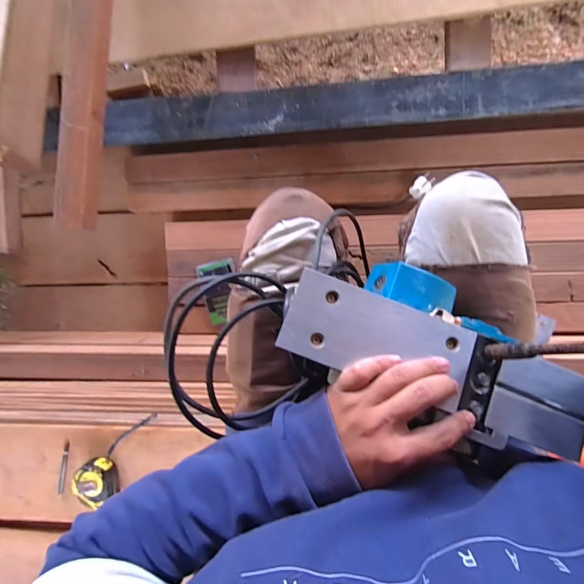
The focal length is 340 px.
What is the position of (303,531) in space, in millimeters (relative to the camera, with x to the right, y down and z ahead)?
(8, 166, 235)

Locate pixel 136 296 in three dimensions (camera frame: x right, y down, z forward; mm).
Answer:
(-458, 12, 996)

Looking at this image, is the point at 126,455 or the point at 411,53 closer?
the point at 126,455

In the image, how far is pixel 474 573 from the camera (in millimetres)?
191

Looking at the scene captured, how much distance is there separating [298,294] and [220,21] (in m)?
0.81

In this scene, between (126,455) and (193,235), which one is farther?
(193,235)

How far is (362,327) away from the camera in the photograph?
0.30 metres

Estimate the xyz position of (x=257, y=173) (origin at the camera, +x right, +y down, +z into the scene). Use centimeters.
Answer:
(-8.7, -29.7, 85.0)

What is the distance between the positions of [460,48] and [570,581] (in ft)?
2.92

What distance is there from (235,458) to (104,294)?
82.9 cm

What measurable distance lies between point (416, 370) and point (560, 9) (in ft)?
7.10

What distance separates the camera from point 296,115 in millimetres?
767

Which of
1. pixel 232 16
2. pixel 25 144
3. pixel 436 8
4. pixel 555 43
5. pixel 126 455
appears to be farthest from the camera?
pixel 555 43

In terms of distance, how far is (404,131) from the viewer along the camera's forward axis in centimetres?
76.4

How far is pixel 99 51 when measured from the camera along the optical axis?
692 mm

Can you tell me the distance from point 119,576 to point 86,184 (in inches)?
27.57

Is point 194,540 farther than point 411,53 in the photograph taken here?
No

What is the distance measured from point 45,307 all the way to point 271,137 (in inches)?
28.94

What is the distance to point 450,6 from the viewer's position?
2.265 feet

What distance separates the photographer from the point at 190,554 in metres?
0.28

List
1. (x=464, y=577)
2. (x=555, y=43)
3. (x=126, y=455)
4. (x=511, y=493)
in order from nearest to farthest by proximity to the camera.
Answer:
(x=464, y=577), (x=511, y=493), (x=126, y=455), (x=555, y=43)

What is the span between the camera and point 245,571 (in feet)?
0.70

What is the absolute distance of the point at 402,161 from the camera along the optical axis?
0.80 meters
